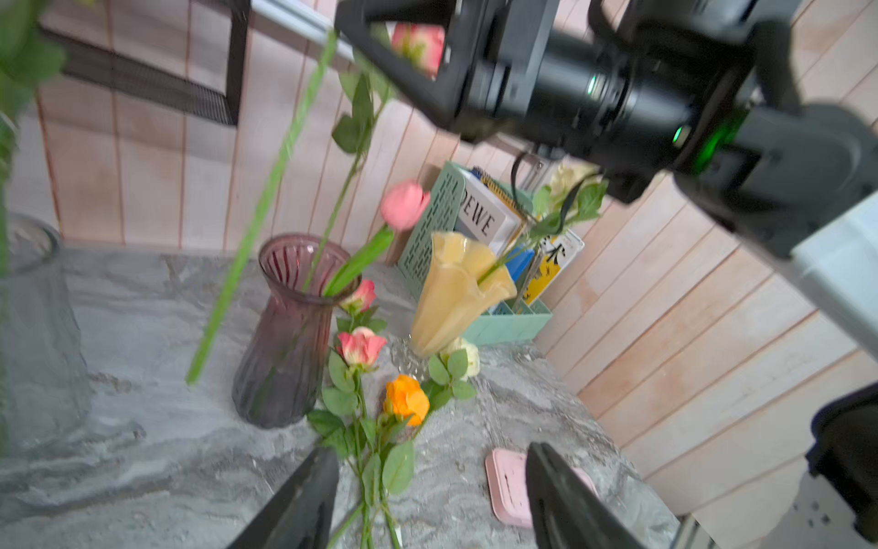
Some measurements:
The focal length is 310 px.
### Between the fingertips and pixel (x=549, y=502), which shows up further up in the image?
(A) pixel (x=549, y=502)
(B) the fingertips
(B) the fingertips

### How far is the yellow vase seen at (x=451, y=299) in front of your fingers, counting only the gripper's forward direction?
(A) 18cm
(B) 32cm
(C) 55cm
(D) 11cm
(B) 32cm

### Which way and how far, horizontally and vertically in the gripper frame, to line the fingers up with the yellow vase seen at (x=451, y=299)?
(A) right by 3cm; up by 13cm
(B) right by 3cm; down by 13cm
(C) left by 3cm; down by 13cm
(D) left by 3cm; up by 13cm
(B) right by 3cm; down by 13cm

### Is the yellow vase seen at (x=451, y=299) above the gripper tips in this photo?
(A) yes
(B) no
(A) yes

